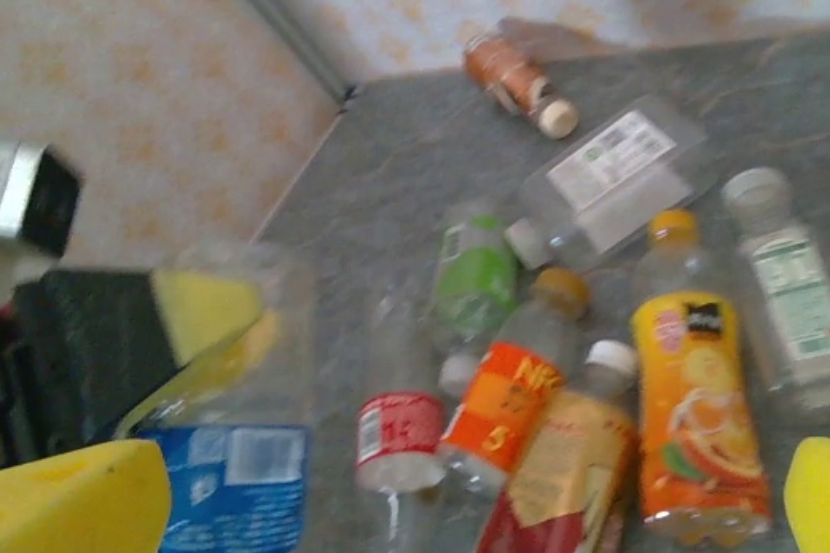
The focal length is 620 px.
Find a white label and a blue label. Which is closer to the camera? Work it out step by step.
White label: at (633, 142), depth ~ 48.0 cm
Blue label: at (236, 477), depth ~ 23.0 cm
Compare the depths: 23.0 < 48.0
Closer to the camera: blue label
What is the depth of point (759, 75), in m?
0.527
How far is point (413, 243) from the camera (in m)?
0.621
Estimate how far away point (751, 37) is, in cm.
55.9
